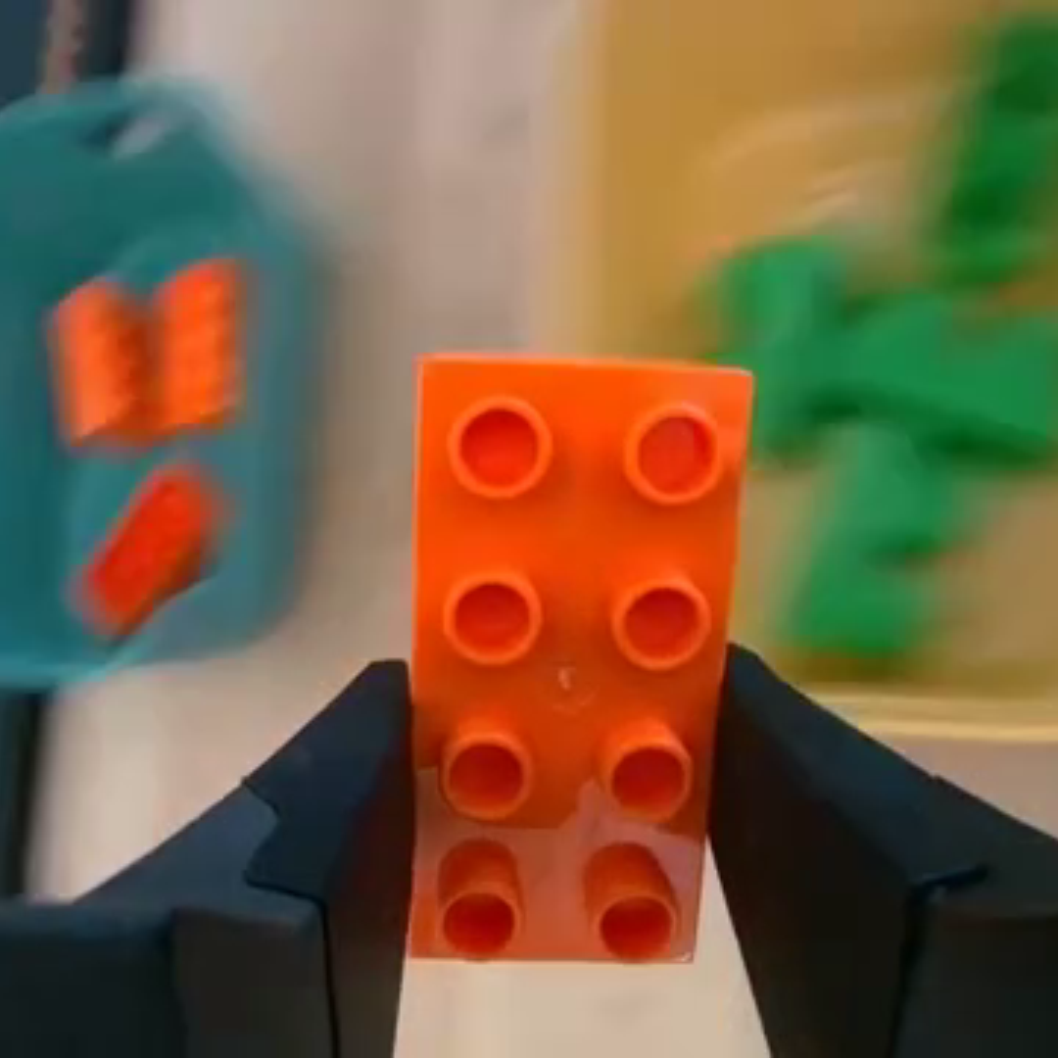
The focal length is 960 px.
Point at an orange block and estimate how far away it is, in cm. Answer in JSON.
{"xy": [577, 454], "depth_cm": 9.2}
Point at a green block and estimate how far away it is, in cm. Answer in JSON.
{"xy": [786, 277], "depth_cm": 26.6}
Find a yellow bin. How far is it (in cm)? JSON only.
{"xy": [753, 113], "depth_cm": 29.9}
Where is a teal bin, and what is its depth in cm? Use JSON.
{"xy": [101, 186], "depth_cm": 37.9}
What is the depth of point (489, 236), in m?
0.351
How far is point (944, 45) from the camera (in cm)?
26.5
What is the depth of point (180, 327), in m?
0.373
